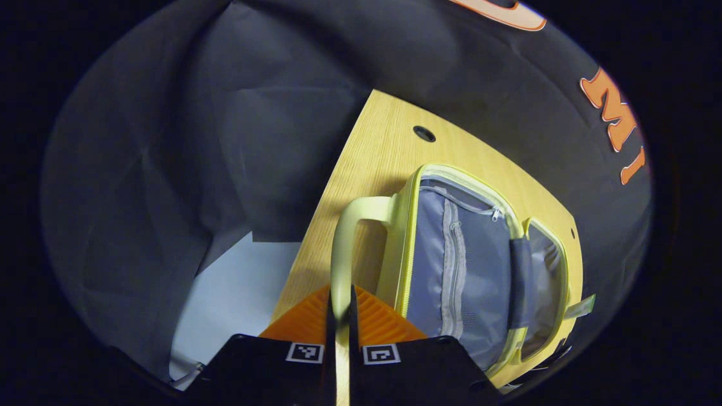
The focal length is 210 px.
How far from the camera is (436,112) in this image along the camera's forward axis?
1.404 feet

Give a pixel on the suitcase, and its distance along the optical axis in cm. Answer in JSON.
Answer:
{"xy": [465, 270], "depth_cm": 20.7}

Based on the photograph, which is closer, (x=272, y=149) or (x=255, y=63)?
(x=255, y=63)

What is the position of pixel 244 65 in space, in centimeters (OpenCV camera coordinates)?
(-26.3, -37.4, 31.9)

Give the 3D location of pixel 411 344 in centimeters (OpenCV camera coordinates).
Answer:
(2.2, 6.6, 6.4)

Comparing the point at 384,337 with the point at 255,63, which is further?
the point at 255,63

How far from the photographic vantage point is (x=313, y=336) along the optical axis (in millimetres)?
70

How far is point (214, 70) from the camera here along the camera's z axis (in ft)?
0.94

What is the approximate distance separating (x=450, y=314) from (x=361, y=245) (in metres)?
0.13

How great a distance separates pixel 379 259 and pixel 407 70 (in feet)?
1.47

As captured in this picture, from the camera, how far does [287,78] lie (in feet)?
1.27

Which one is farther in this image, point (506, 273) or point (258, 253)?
point (258, 253)

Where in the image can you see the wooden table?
[383, 142]

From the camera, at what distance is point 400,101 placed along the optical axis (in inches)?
16.96

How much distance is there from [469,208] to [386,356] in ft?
0.81

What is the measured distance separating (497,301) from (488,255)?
0.239 feet

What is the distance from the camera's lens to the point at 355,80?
1.323 feet

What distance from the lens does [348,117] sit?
479 millimetres

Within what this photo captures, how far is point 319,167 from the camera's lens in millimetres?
597
